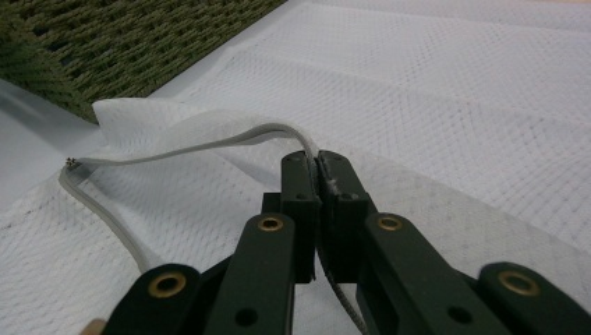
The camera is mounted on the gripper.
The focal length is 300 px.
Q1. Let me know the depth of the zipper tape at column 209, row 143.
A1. Roughly 189 millimetres.

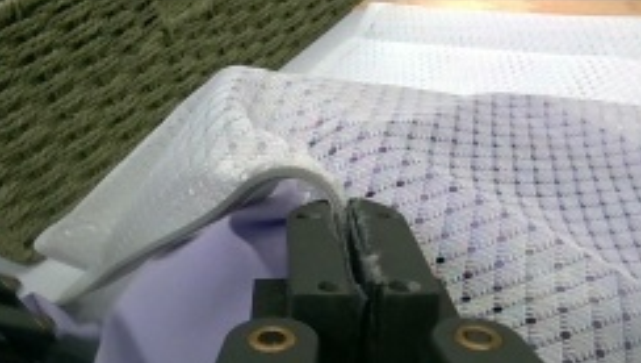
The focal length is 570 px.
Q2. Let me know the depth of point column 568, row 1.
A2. Roughly 442 millimetres.

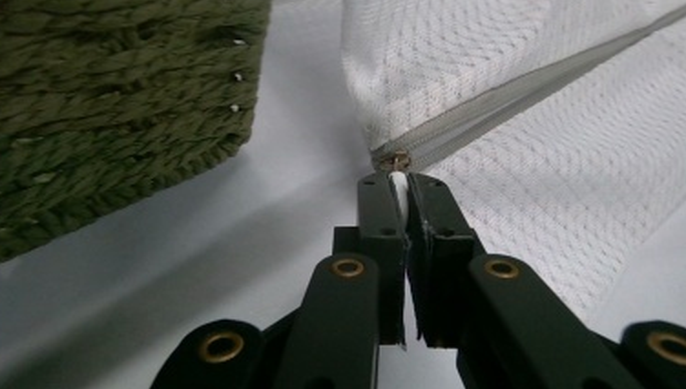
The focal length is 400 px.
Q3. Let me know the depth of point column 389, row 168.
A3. Roughly 128 millimetres.

